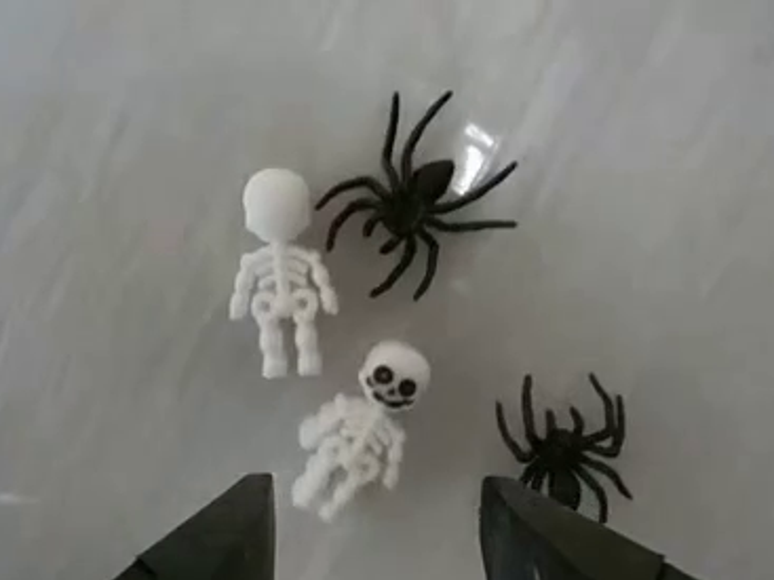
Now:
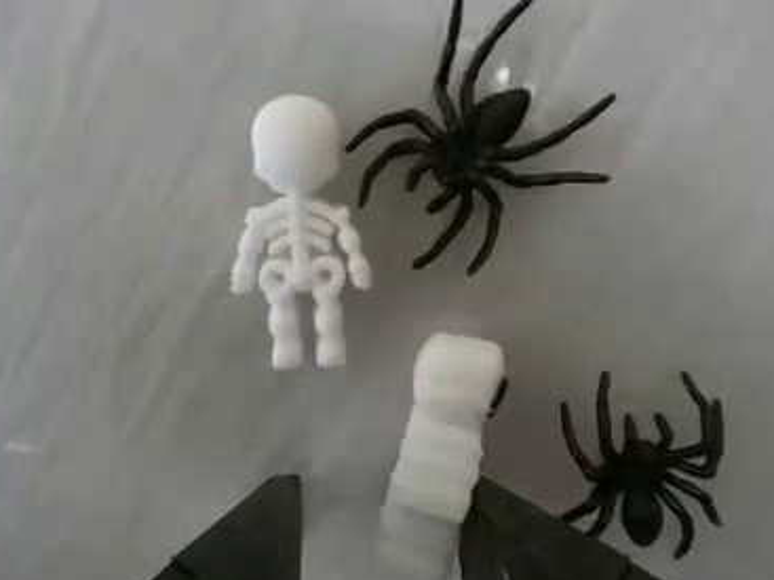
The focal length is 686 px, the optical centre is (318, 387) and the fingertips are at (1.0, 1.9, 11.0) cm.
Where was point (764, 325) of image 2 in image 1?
[649, 335]
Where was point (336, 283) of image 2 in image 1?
[311, 310]
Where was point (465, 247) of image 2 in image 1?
[411, 279]
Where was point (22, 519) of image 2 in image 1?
[55, 510]
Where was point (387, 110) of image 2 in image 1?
[346, 177]
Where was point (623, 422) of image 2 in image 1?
[544, 415]
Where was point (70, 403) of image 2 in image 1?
[99, 412]
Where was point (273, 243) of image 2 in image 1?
[261, 280]
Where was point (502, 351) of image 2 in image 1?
[426, 359]
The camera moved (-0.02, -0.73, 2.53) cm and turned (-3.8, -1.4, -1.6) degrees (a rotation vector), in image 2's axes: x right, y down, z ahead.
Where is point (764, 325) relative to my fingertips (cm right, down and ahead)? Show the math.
In image 1: (649, 335)
Lens distortion: small
Corrected for the turn = (649, 335) rotated by (3.8, 1.4, 1.6) degrees = (674, 298)
Parallax in x = 674 - 764 = -90 px
Pixels from centre = 674 - 318 = 356 px
Depth = (focal length * move right - pixels from centre * move ahead) / parallax = (686 * (-0.02) - 356 * 2.53) / (-90) = (-13.72 - 900.68) / (-90) = -914.4 / (-90) = 10.2 cm
Right of the camera = (x - centre x) * depth / focal length = (764 - 318) * 10.2 / 686 = 6.6 cm
Down from the camera = (y - centre y) * depth / focal length = (325 - 387) * 10.2 / 686 = -0.9 cm
Offset = (right, down, depth) - fingertips = (6.6, -0.9, 10.2) - (1.0, 1.9, 11.0) = (5.6, -2.8, -0.8) cm
Would the fingertips close on that exact spot? no
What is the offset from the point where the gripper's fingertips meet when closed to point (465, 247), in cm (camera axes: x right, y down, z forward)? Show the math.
In image 1: (411, 279)
Lens distortion: small
Corrected for the turn = (411, 279) rotated by (3.8, 1.4, 1.6) degrees = (433, 234)
Parallax in x = 433 - 465 = -32 px
Pixels from centre = 433 - 318 = 115 px
Depth = (focal length * move right - pixels from centre * move ahead) / parallax = (686 * (-0.02) - 115 * 2.53) / (-32) = (-13.72 - 290.95) / (-32) = -304.67 / (-32) = 9.5 cm
Right of the camera = (x - centre x) * depth / focal length = (465 - 318) * 9.5 / 686 = 2.0 cm
Down from the camera = (y - centre y) * depth / focal length = (247 - 387) * 9.5 / 686 = -1.9 cm
Offset = (right, down, depth) - fingertips = (2.0, -1.9, 9.5) - (1.0, 1.9, 11.0) = (1.0, -3.8, -1.5) cm
Would the fingertips close on that exact spot? no
